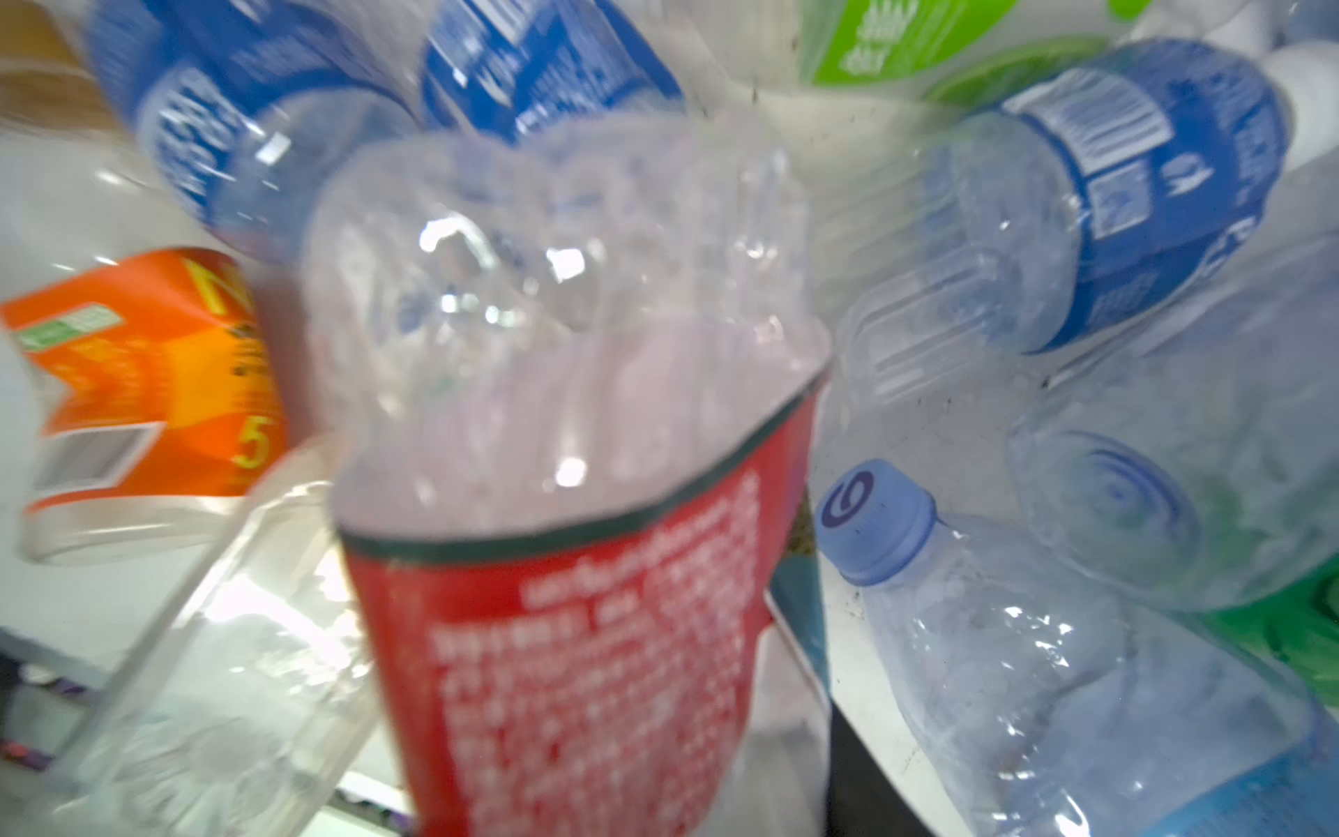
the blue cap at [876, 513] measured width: 2.9 centimetres
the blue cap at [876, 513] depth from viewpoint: 12.4 centimetres
